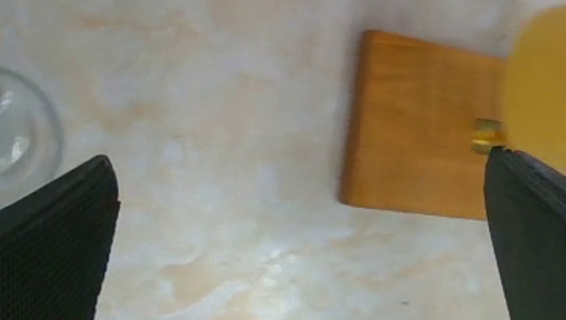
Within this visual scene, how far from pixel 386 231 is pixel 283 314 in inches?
3.64

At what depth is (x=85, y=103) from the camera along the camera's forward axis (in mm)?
395

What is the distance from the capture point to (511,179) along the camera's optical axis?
0.132 m

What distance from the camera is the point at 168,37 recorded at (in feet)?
1.345

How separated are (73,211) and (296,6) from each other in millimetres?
340

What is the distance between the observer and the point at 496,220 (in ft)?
0.467

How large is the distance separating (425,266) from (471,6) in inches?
7.79

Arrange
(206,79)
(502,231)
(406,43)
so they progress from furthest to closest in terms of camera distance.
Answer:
1. (406,43)
2. (206,79)
3. (502,231)

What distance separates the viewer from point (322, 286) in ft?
1.517

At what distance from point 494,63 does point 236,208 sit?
8.54 inches

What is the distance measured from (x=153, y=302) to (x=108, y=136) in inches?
4.13

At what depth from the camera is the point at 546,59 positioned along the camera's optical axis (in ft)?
0.858

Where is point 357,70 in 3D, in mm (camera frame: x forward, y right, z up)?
(452, 51, 62)

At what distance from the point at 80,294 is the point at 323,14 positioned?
0.349 metres

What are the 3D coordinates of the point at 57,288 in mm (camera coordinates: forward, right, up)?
(116, -38, -21)

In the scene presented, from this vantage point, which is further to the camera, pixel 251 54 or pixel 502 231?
pixel 251 54

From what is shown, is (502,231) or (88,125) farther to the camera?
(88,125)

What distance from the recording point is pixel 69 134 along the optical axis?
0.393 meters

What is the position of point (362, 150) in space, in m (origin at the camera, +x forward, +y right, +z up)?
(0.444, 0.053, 0.007)

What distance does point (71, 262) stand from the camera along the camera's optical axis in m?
0.122

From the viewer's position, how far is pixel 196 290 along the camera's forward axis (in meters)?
0.429

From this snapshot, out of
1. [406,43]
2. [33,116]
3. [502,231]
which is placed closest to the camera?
[502,231]

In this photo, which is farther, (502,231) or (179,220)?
(179,220)
